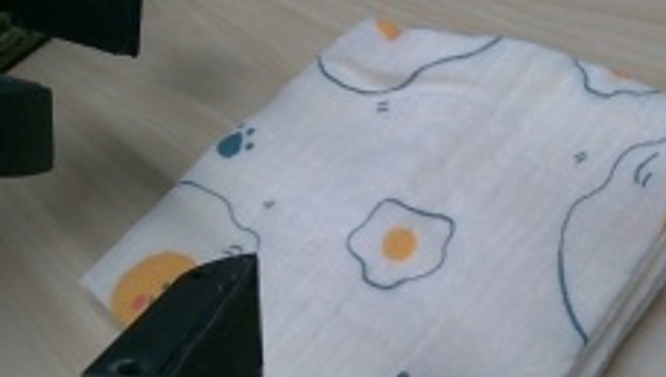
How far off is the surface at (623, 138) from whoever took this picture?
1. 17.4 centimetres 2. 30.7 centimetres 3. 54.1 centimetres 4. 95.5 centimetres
1
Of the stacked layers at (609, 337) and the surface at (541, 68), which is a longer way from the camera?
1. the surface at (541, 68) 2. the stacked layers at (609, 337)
1
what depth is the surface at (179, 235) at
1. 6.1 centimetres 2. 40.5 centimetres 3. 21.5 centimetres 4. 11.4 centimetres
3
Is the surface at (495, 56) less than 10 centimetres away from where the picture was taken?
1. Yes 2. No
2
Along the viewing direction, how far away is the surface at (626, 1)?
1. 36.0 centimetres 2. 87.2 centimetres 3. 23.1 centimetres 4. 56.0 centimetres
3
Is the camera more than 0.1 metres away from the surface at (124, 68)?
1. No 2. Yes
2
